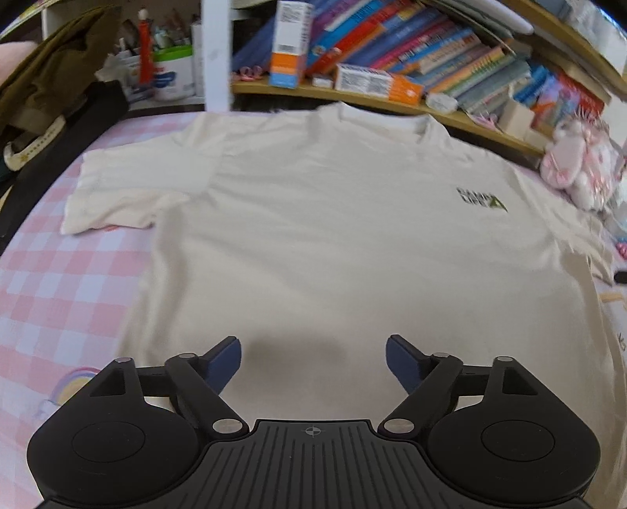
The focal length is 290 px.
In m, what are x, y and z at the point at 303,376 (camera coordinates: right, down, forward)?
(-0.006, 0.061, 0.159)

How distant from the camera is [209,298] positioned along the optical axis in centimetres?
18.5

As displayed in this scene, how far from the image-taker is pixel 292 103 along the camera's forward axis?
452 millimetres

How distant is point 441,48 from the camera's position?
36.8cm

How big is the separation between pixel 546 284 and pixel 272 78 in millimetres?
457

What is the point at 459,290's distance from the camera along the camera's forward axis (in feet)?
0.70

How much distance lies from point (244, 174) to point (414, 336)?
0.723 ft

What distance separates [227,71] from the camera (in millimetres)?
350

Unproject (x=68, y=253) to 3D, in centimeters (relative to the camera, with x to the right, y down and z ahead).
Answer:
(-21.9, -1.4, 19.2)

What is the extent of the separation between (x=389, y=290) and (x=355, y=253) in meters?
0.04

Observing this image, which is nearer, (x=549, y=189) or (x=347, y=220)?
(x=347, y=220)

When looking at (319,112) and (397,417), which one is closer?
(397,417)

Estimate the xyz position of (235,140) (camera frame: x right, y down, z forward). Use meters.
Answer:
(-0.098, -0.159, 0.329)

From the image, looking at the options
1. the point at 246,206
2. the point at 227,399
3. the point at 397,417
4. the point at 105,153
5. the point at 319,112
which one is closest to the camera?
the point at 397,417

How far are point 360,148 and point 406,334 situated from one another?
256mm

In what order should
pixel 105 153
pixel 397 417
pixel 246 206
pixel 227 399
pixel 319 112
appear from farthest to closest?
pixel 319 112 → pixel 105 153 → pixel 246 206 → pixel 227 399 → pixel 397 417

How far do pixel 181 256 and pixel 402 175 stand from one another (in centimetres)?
25.2

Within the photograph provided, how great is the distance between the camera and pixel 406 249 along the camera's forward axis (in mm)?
238

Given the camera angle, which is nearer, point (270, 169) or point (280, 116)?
point (270, 169)

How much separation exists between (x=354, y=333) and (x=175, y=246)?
0.15 meters

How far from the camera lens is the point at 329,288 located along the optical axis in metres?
0.20

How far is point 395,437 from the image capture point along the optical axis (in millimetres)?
56

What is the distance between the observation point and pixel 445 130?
0.40 m
